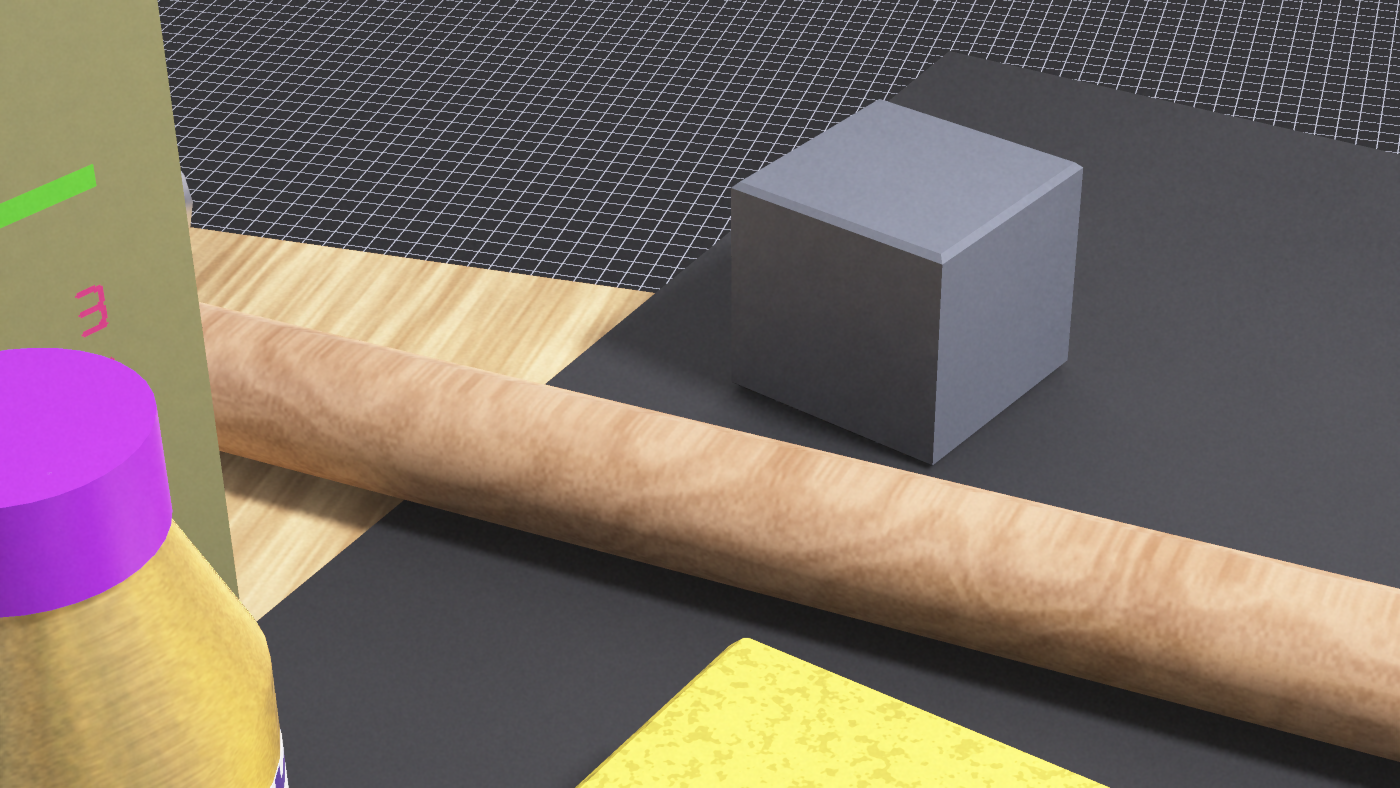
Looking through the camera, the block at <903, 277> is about 16.7 in away.
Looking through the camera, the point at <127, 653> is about 9.9 in away.
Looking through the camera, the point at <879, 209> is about 17.0 in away.
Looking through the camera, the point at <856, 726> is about 13.1 in away.
